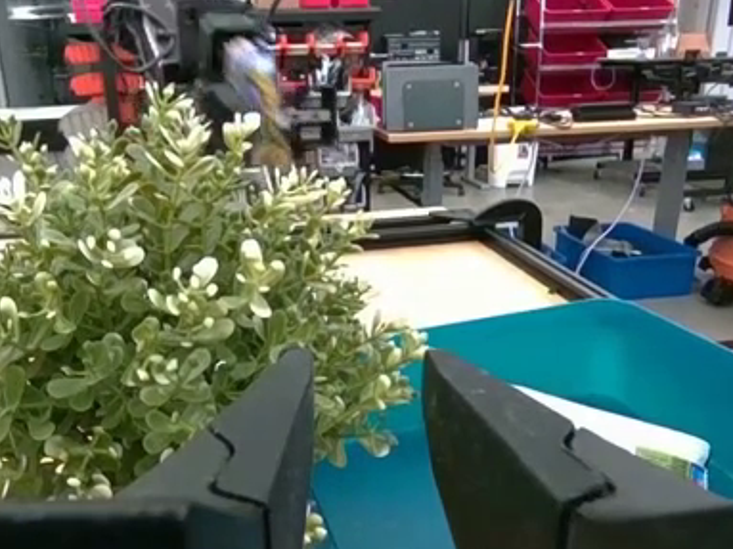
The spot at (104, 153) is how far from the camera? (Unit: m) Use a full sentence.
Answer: The spot at (104, 153) is at a depth of 0.182 meters.
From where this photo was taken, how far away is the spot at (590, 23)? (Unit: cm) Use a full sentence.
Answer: Looking through the camera, the spot at (590, 23) is about 300.2 centimeters away.
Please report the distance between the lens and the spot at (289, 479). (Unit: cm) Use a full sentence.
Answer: The camera is separated from the spot at (289, 479) by 7.2 centimeters.
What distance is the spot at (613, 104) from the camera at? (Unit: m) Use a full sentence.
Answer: The spot at (613, 104) has a depth from the camera of 2.631 meters.
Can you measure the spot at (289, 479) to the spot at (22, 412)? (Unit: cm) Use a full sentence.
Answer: The distance from the spot at (289, 479) to the spot at (22, 412) is 11.9 centimeters.
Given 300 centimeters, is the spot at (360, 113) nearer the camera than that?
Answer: yes
